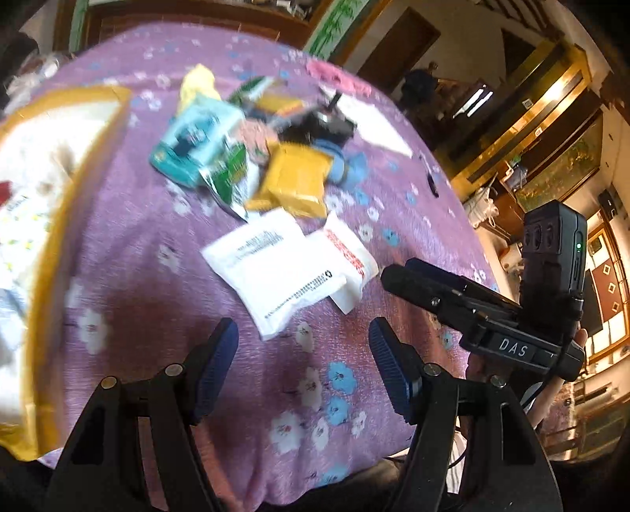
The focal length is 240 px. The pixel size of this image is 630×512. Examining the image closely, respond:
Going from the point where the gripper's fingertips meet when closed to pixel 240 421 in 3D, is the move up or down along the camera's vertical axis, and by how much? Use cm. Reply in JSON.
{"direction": "down", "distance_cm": 5.7}

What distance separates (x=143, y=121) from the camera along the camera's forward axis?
184 millimetres

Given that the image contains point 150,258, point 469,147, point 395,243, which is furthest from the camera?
point 469,147

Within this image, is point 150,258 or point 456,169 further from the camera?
point 456,169

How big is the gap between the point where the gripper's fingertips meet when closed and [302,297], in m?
0.033

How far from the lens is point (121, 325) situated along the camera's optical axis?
0.357 feet

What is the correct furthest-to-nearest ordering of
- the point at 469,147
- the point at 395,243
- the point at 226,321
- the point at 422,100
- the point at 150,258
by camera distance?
the point at 422,100, the point at 469,147, the point at 395,243, the point at 150,258, the point at 226,321

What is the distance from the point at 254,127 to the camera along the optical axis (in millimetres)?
207

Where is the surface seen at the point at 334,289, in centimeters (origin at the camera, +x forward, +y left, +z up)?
(17.8, -2.2, -2.2)

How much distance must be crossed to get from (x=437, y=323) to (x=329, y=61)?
145.8cm

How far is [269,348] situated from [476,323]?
121mm

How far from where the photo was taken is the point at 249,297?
15.0cm

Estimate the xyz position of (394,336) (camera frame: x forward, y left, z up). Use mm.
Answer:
(96, -39, -33)

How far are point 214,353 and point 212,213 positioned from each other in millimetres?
118

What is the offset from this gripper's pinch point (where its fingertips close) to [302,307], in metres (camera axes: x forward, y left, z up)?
(0.037, 0.000, 0.002)

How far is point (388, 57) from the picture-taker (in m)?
3.026

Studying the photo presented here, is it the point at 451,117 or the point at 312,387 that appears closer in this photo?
the point at 312,387

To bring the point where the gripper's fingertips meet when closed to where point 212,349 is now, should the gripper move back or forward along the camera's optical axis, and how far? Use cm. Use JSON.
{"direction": "back", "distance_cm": 4.4}

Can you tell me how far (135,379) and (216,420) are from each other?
2.01 inches

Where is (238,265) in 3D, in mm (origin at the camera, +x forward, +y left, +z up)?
(158, 43, -4)

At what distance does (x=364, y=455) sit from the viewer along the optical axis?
0.127 meters

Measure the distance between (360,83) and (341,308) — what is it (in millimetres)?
663

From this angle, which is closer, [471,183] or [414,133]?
[414,133]

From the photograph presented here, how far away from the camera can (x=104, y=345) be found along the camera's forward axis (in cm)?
9.8

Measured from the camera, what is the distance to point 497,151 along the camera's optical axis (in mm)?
1463

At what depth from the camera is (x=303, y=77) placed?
41.9 centimetres

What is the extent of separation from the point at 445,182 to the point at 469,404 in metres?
0.554
